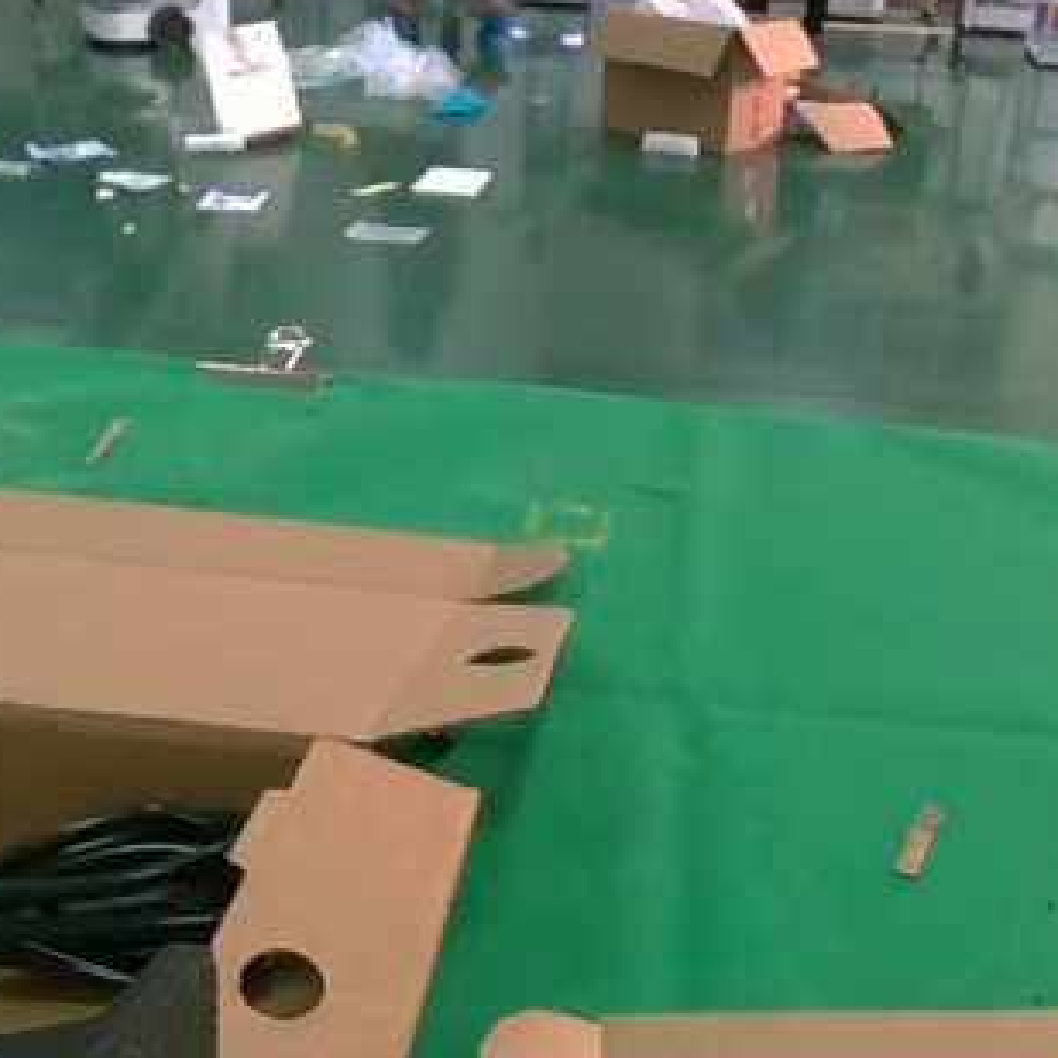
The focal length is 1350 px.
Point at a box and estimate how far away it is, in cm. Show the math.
Pixel: (695, 77)
Edge pixels: (605, 74), (786, 90)
Span in the image = sqrt((786 - 605)^2 + (90 - 74)^2) = 182 px
Real span ≈ 56.6 cm
Depth = focal length * real span / span in the image = 1350 * 56.6 / 182 = 419.8 cm
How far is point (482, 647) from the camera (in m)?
0.487
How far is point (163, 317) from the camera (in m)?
2.801
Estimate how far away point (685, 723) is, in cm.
49.5
